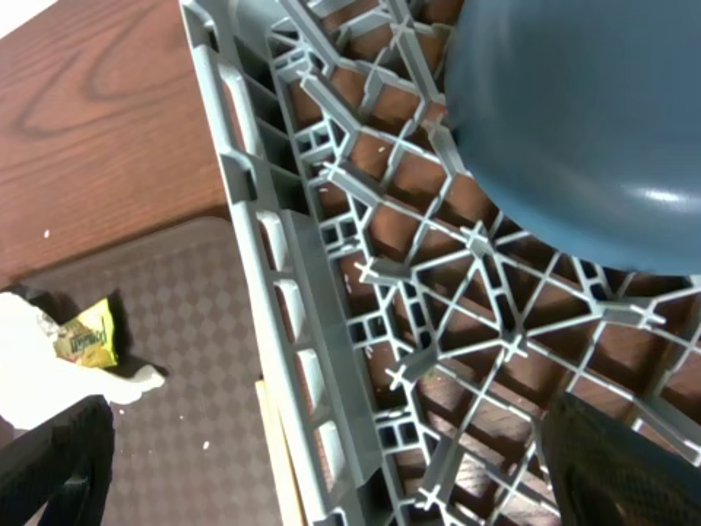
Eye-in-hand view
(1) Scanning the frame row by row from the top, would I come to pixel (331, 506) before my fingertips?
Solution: No
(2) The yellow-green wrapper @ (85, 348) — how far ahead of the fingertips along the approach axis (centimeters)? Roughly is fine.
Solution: ~25 centimeters
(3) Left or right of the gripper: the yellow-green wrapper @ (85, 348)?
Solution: Left
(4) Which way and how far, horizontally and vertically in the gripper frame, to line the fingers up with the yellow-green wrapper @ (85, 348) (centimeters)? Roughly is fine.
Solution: Left 21 centimeters; down 16 centimeters
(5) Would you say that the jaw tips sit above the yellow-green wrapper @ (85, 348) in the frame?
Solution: No
